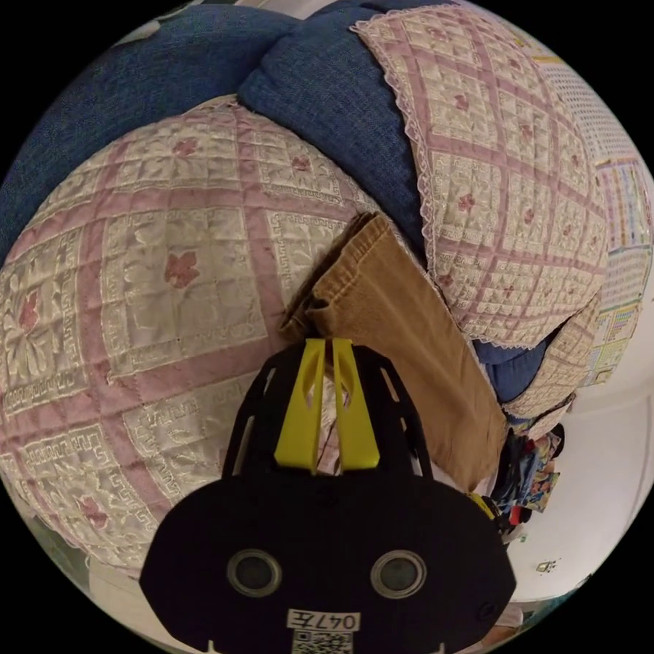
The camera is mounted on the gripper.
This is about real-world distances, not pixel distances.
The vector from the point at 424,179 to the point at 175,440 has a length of sixty-four centimetres.
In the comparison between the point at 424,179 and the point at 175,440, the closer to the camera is the point at 175,440.
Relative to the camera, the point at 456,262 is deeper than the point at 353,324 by fifteen centimetres.
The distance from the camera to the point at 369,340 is thirty-eight centimetres.
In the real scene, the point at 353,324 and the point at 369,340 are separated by five centimetres, point to point.
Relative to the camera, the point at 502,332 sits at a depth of sixty-five centimetres.
